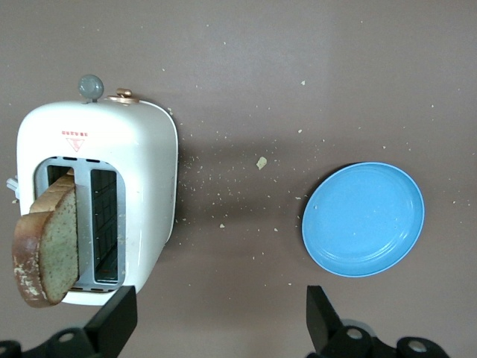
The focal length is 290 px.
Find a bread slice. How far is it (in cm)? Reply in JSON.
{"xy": [45, 244], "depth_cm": 24.2}
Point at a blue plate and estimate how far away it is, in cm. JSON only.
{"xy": [363, 218], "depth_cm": 47.6}
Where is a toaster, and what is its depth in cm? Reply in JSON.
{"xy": [116, 141], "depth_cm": 27.2}
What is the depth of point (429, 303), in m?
0.535
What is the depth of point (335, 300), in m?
0.525
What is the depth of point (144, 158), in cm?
28.6
